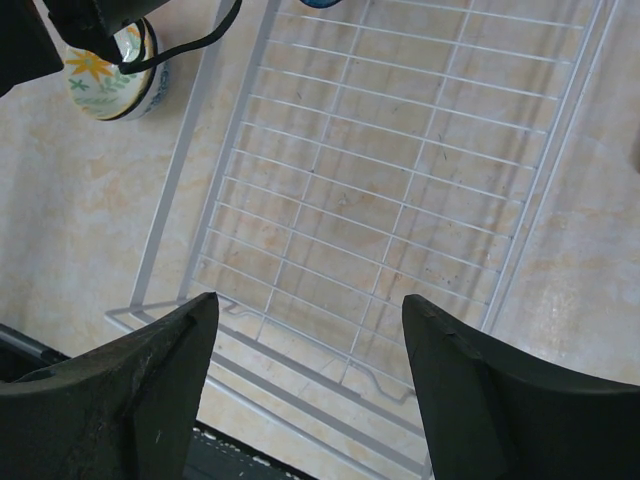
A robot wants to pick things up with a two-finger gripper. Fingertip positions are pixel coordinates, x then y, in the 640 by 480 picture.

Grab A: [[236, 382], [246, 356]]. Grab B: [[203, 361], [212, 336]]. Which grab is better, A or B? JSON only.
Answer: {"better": "A", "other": "misses"}

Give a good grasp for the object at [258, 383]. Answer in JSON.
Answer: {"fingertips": [[251, 406], [273, 360]]}

